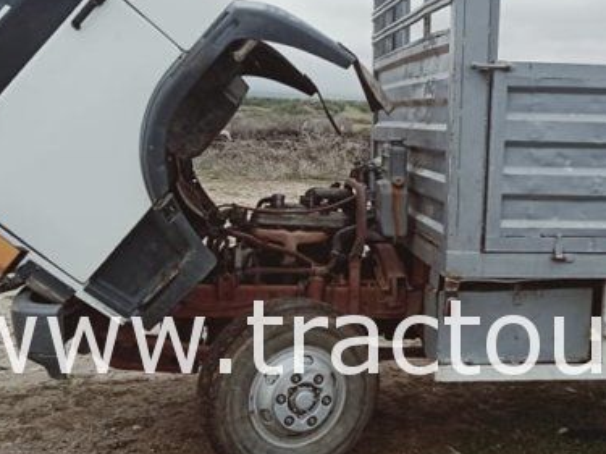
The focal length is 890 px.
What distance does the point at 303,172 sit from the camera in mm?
18250

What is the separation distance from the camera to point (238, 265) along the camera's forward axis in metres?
4.60

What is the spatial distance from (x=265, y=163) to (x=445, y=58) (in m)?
14.5

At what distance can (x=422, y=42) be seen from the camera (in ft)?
15.3

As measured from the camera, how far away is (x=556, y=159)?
389cm

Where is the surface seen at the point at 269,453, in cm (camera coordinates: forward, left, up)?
(417, 16, -106)

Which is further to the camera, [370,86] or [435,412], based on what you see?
[435,412]

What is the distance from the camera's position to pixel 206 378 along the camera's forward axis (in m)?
4.12

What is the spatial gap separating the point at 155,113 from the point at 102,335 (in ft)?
3.99

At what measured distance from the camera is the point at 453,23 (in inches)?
152

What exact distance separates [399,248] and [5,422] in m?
2.47

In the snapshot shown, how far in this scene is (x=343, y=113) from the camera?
26.1 meters

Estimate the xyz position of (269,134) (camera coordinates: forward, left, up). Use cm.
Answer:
(2158, 80, 223)

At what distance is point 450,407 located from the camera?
531 centimetres

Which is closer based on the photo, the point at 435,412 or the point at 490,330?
the point at 490,330

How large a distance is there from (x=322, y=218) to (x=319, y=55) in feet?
3.59

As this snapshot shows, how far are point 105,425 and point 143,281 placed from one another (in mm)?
1423

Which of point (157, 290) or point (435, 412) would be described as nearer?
point (157, 290)

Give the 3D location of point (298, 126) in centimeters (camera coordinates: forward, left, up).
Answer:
(2209, 10, 249)

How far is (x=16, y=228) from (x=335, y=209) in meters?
1.73

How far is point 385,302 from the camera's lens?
178 inches
